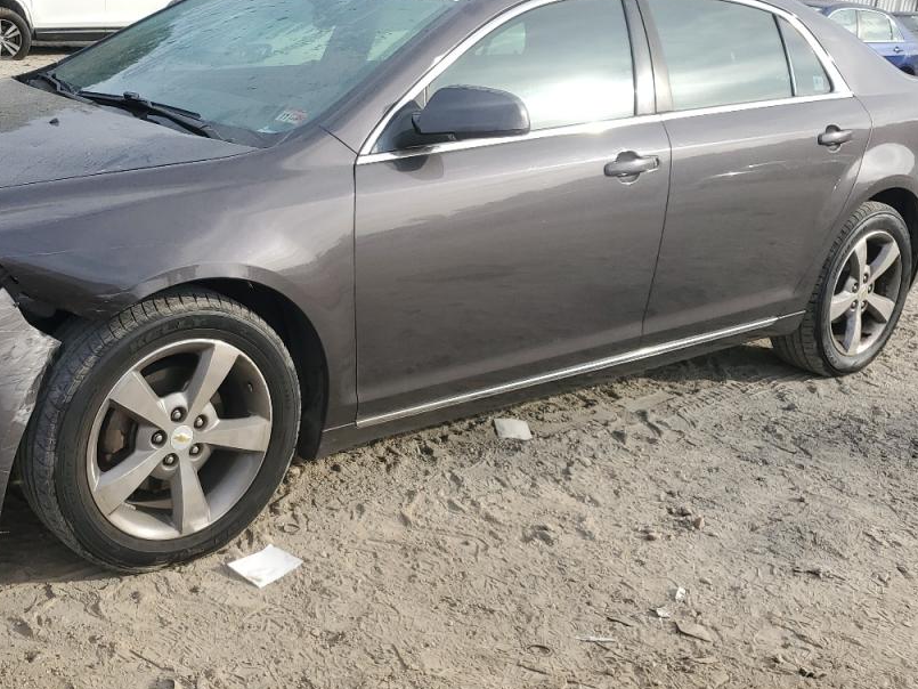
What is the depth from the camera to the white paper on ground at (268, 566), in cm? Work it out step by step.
Edges: (227, 565), (301, 563)
Actual span across the line of sight ≈ 21.3 cm
Apparent span = sqrt((301 - 227)^2 + (565 - 563)^2) = 74 px
Focal length ≈ 1180 px
Distance from the camera = focal length * actual span / apparent span = 1180 * 21.3 / 74 = 339.6 cm
